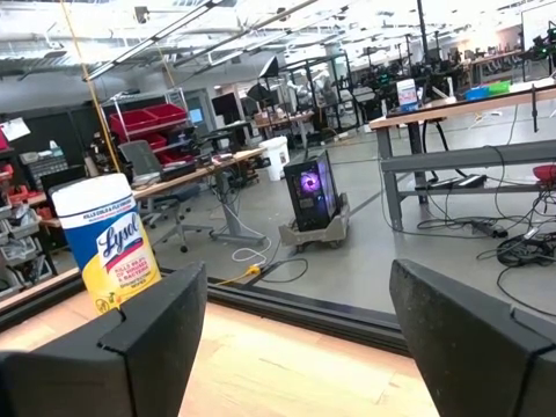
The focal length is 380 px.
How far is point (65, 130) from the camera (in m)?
4.398
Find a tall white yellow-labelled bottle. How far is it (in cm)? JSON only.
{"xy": [95, 206], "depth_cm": 50.3}
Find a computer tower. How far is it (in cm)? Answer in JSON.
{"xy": [309, 177], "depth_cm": 250.7}
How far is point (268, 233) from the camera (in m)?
3.206
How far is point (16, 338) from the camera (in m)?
0.598
